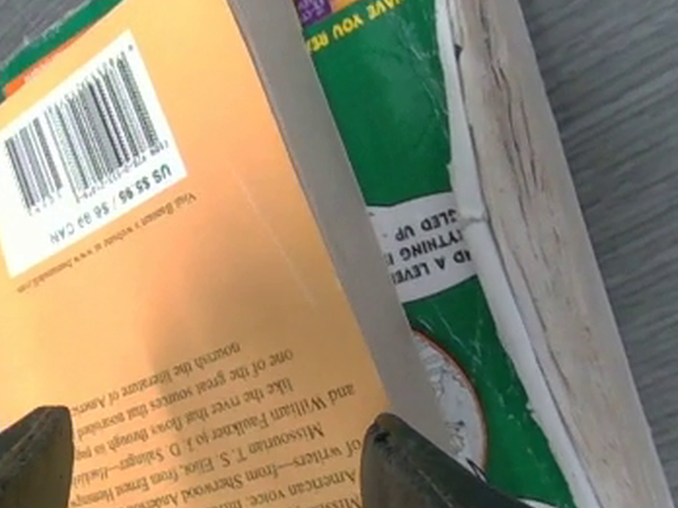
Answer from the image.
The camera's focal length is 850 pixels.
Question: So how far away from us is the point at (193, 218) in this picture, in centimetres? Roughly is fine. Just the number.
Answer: 16

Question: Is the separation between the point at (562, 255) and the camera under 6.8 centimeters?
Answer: No.

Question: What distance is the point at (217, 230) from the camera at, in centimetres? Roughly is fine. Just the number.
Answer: 16

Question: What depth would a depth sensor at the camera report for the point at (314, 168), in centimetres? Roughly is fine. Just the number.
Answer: 16

